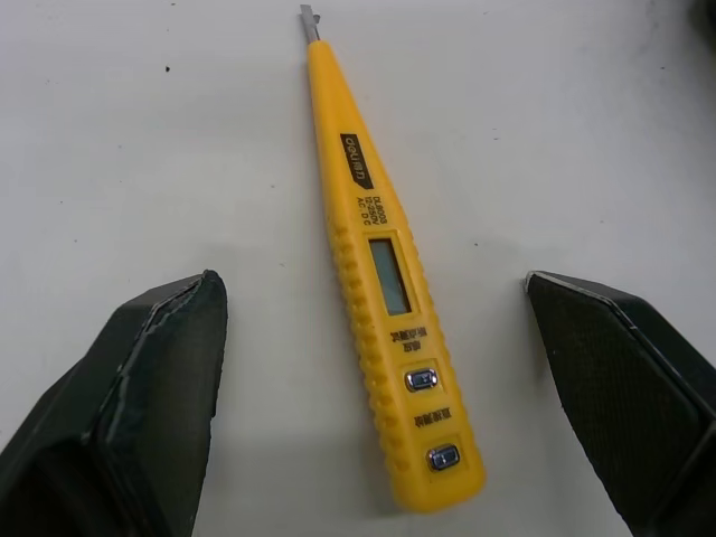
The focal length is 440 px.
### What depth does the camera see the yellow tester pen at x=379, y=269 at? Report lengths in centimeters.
8.9 cm.

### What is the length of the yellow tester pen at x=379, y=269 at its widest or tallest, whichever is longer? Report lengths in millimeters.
104 mm.

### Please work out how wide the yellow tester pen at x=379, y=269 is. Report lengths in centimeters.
1.7 cm.

